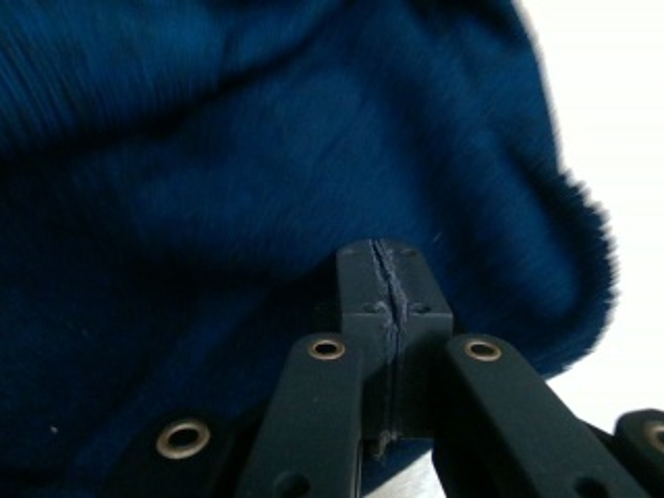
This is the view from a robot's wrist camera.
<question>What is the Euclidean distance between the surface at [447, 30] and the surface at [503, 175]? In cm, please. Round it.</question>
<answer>6</answer>
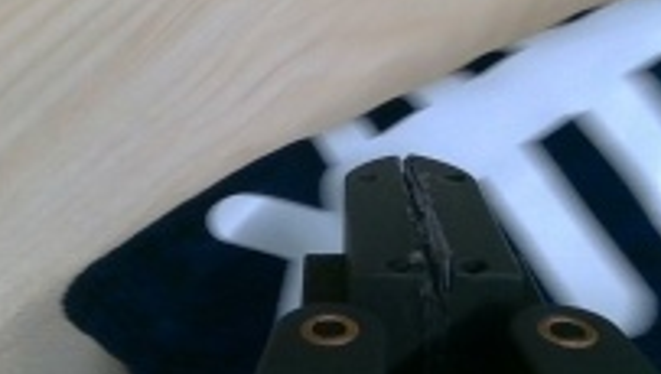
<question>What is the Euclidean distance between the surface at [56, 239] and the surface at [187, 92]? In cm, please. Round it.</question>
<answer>4</answer>
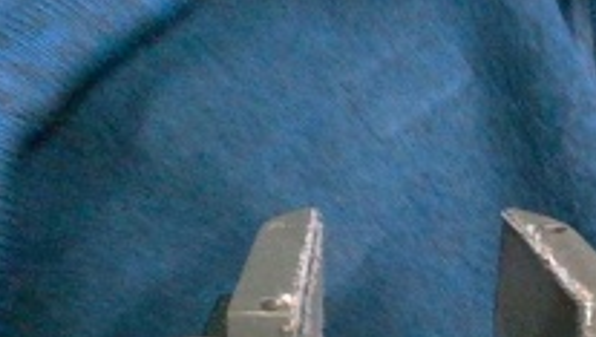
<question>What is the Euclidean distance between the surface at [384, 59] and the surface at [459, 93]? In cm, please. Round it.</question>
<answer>2</answer>
